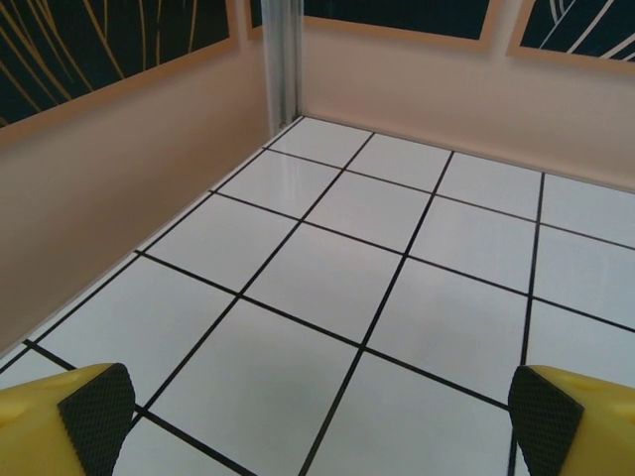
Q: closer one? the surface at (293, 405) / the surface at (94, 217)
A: surface at (293, 405)
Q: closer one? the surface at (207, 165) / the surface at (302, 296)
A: surface at (302, 296)
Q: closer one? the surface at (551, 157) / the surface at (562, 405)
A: surface at (562, 405)
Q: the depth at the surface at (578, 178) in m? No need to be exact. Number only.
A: 0.44
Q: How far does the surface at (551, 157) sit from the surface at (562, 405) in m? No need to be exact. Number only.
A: 0.46
